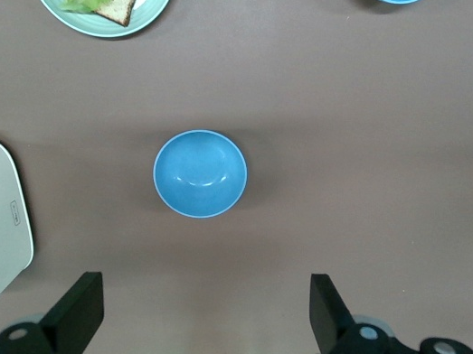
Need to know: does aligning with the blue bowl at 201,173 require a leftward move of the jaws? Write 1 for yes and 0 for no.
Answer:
1
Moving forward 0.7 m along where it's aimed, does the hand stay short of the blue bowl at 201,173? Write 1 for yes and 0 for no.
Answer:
0
